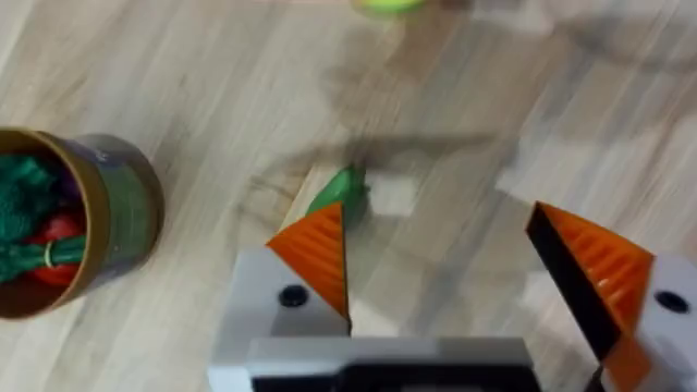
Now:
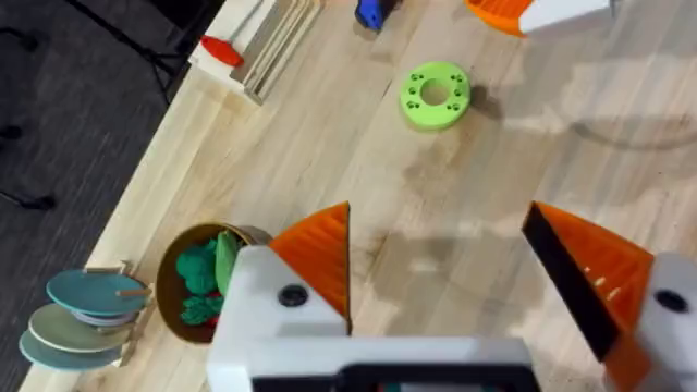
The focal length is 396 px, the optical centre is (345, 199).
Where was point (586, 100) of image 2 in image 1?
out of view
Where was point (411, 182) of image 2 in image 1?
[348, 92]
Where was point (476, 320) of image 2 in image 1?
[424, 291]
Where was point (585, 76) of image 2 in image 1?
out of view
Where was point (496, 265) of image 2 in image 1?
[458, 218]
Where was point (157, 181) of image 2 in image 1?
out of view
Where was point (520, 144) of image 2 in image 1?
[512, 42]
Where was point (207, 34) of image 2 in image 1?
out of view
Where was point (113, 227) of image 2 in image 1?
out of view
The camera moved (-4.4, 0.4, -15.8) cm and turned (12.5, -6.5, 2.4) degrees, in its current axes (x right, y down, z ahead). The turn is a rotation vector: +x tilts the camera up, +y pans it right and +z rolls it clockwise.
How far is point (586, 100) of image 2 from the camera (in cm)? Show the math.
Match in image 1: out of view, so can't triangulate
Depth by eye: about 47.7 cm
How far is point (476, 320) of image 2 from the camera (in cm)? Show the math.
Match in image 1: (424, 291)
Lens distortion: small
Corrected for the turn = (424, 291) rotated by (-12.5, 6.5, -2.4) degrees = (487, 388)
Shift in y = 388 - 320 = 68 px
Pixels from centre = 388 - 199 = 189 px
Depth = (focal length * move down - pixels from centre * move ahead) / shift = (396 * 0.4 - 189 * (-15.8)) / 68 = (158.4 - (-2986.2)) / 68 = 3144.6 / 68 = 46.2 cm
